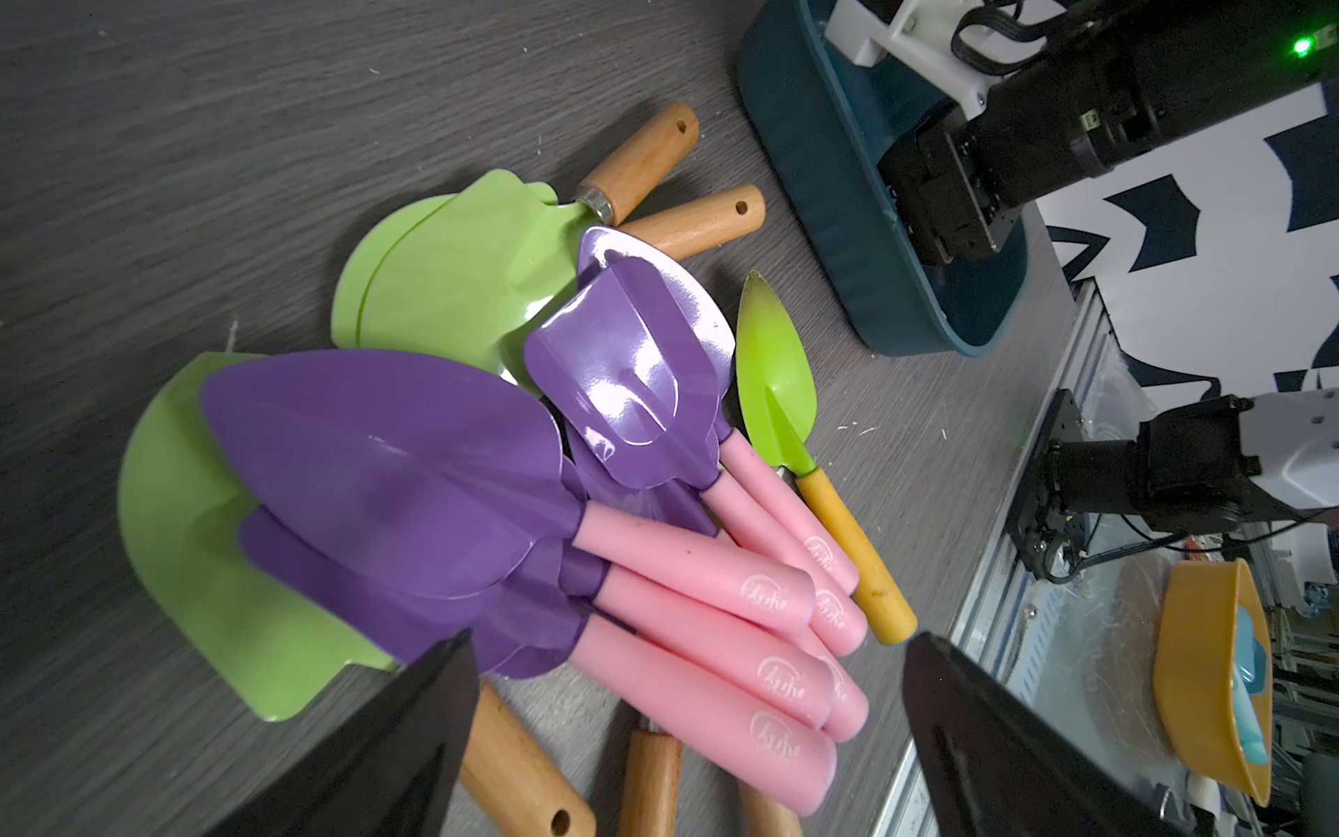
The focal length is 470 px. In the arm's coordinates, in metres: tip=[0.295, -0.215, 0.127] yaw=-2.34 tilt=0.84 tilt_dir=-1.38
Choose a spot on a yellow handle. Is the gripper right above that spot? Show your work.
Yellow handle: pixel (722, 216)
Going straight down, the gripper lands at: (549, 594)
Gap right in the picture ≈ 0.072 m
Gap up in the picture ≈ 0.154 m
Picture right, in the arm's axes = (cos(yaw), sin(yaw)) = (cos(-2.34), sin(-2.34)) = (-0.696, -0.718)
Picture up, in the arm's axes = (-sin(yaw), cos(yaw)) = (0.718, -0.696)
Move = gap right × picture right + gap up × picture up = 0.072 × (-0.696, -0.718) + 0.154 × (0.718, -0.696) = (0.060, -0.159) m
New position = tip + move = (0.295, -0.215) + (0.060, -0.159) = (0.355, -0.374) m
Distance to move = √(0.060² + (-0.159)²) = 0.170 m
Lined up (within 0.02 m)? 0.170 ≥ 0.02, so no
